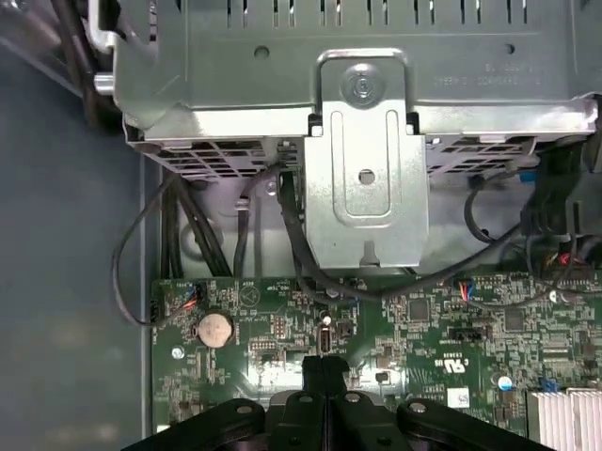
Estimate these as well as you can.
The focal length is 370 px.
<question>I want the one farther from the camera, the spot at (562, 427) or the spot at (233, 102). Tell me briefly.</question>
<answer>That would be the spot at (562, 427).</answer>
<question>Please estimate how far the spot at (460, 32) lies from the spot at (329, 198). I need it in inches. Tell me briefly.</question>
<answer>About 3.4 in apart.</answer>
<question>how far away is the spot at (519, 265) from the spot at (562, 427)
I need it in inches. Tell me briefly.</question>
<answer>~3.7 in</answer>
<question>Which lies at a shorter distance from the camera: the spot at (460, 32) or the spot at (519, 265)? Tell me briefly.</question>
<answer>The spot at (460, 32), it seems.</answer>
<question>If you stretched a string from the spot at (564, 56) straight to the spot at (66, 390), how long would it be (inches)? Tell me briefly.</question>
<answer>9.5 in or so.</answer>
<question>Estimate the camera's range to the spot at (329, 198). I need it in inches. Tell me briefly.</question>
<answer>Estimated at 5.8 in.</answer>
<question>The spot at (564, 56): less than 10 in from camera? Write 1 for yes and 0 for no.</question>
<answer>1</answer>
